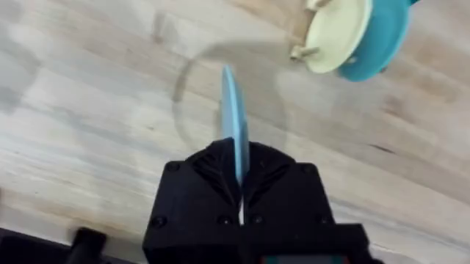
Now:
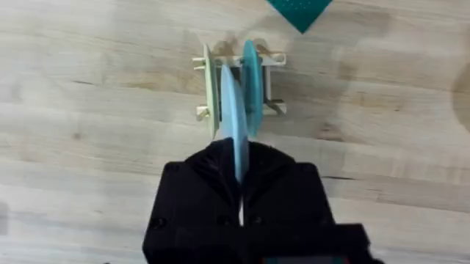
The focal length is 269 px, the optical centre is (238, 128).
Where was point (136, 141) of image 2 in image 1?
[216, 63]
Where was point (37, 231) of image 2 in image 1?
[66, 133]
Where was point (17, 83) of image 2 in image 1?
out of view
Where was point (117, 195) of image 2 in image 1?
[175, 115]
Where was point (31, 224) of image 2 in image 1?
[63, 123]
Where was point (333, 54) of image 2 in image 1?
[417, 37]
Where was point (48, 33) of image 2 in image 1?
out of view
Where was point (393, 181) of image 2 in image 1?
[423, 162]
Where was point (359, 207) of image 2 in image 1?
[390, 179]
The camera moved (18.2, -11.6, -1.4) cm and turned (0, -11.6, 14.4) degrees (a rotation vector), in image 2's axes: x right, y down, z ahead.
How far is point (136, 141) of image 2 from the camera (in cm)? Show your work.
Same point in image 1: (216, 63)
Lens distortion: small
Corrected for the turn = (216, 63) rotated by (0, 11.6, -14.4) degrees = (255, 64)
Disparity in x = 255 - 136 = 119 px
Pixels from centre = 255 - 238 = 17 px
Depth = (focal length × move right - pixels from centre × move ahead) / disparity = (269 × 18.2 - 17 × (-1.4)) / 119 = (4895.8 - (-23.8)) / 119 = 4919.6 / 119 = 41.3 cm
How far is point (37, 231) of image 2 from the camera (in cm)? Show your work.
Same point in image 1: (66, 133)
Lens distortion: small
Corrected for the turn = (66, 133) rotated by (0, 11.6, -14.4) degrees = (140, 165)
Disparity in x = 140 - 37 = 103 px
Pixels from centre = 140 - 238 = -98 px
Depth = (focal length × move right - pixels from centre × move ahead) / disparity = (269 × 18.2 - (-98) × (-1.4)) / 103 = (4895.8 - 137.2) / 103 = 4758.6 / 103 = 46.2 cm
